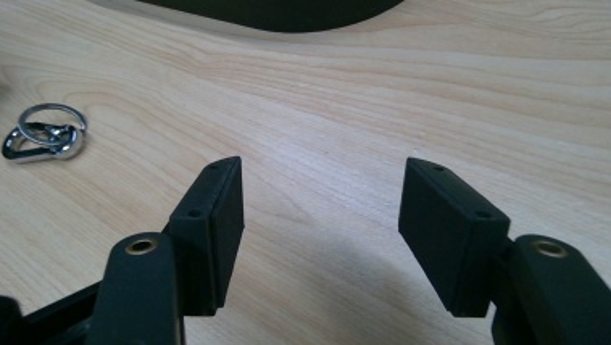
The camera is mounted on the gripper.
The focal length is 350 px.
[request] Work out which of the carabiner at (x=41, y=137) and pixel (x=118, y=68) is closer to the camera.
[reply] The carabiner at (x=41, y=137)
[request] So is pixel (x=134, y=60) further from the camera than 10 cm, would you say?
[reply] Yes
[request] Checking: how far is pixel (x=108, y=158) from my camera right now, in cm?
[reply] Around 17 cm
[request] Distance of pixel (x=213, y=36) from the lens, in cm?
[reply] Around 21 cm
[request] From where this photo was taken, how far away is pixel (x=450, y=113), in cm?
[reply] Around 16 cm
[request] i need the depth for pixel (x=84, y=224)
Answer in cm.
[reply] Around 15 cm
